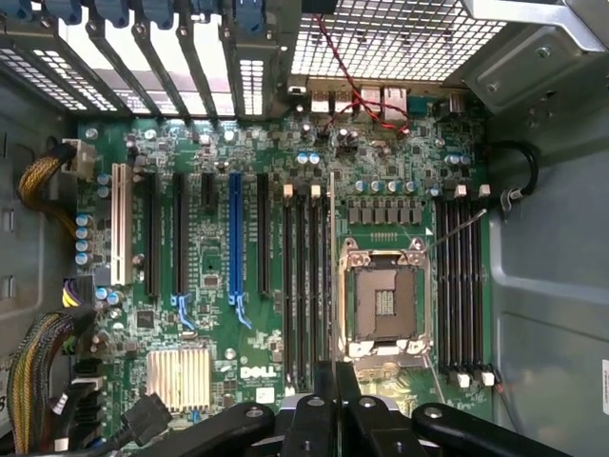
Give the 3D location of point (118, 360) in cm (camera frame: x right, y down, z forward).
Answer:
(-13.6, 9.4, 27.3)

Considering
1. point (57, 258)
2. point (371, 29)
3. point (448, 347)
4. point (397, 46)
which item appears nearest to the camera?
point (371, 29)

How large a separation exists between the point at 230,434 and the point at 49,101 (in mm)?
255

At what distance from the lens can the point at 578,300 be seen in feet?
0.74

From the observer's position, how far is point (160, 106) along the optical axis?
0.27 meters

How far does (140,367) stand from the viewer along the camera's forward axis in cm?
27.5

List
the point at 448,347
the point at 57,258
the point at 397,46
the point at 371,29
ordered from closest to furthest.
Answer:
the point at 371,29, the point at 397,46, the point at 57,258, the point at 448,347

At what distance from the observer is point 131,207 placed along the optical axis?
27.6cm

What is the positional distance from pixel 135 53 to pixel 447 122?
0.24 meters

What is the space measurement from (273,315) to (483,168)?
0.21 m

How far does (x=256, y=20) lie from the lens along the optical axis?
0.17m

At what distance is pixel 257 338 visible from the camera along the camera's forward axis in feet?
0.94

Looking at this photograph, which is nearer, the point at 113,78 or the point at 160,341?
the point at 113,78

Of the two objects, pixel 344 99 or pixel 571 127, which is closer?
pixel 571 127

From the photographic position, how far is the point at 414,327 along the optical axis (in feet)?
0.98

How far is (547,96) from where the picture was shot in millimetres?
226

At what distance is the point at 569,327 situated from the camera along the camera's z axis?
0.760ft

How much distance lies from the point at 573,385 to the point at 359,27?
0.25m

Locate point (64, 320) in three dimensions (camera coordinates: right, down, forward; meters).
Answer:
(-0.130, 0.047, 0.201)

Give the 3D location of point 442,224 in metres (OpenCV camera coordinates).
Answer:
(0.112, -0.007, 0.302)

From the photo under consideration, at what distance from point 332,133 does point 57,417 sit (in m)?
0.29

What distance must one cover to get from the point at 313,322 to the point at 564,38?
0.752 ft

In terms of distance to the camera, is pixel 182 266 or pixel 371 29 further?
pixel 182 266
